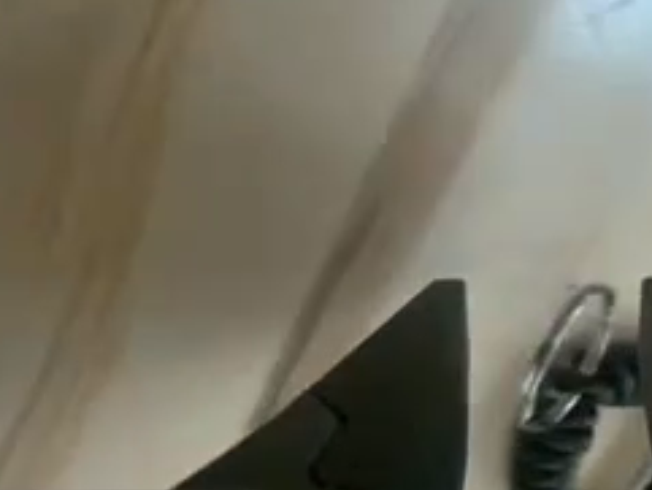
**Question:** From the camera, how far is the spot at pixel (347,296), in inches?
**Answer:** approx. 4.4 inches

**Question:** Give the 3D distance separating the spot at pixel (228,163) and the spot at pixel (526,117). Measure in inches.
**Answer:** approx. 1.5 inches

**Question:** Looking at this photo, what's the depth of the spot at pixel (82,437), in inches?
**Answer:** approx. 4.1 inches

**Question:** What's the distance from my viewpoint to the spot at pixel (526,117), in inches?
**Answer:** approx. 4.3 inches

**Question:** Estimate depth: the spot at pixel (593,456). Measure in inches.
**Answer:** approx. 6.1 inches

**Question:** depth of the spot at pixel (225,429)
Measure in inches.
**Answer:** approx. 4.5 inches

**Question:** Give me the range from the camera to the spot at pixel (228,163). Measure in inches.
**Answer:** approx. 3.7 inches

